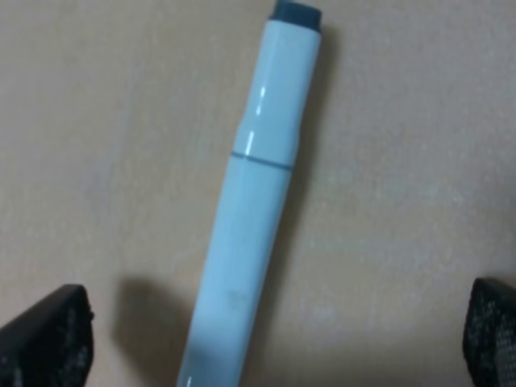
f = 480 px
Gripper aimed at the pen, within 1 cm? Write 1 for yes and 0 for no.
0
